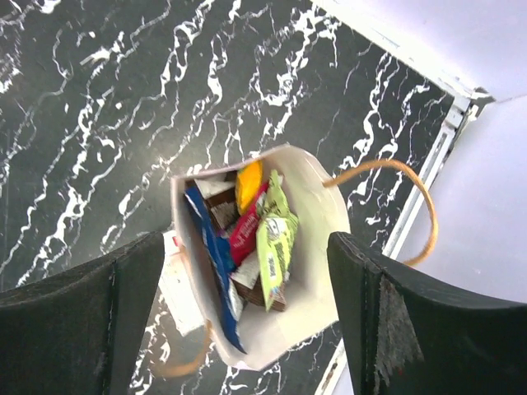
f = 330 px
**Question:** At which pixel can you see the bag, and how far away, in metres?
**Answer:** column 317, row 214, 0.281 metres

